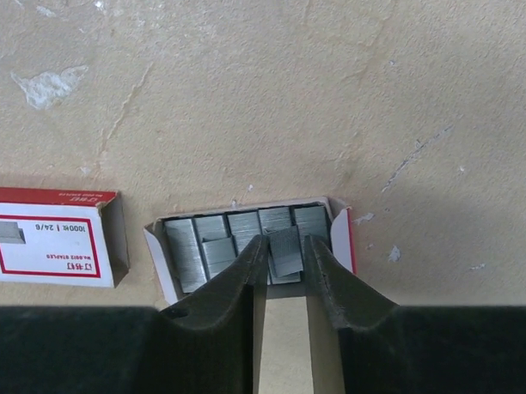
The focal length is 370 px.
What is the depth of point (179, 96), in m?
0.143
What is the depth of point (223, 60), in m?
0.138
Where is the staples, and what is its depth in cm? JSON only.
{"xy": [241, 228], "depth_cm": 15.3}
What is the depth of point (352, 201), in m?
0.154
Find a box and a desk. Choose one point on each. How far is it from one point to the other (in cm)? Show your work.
Box: at (30, 237), depth ~ 15.0 cm
Desk: at (434, 121), depth ~ 14.1 cm
Difference across the image ~ 16.6 cm
Depth difference = 15.0 - 14.1 = 0.9 cm
Distance = sqrt(difference across the image**2 + depth difference**2) = sqrt(16.6**2 + 0.9**2) = 16.6 cm
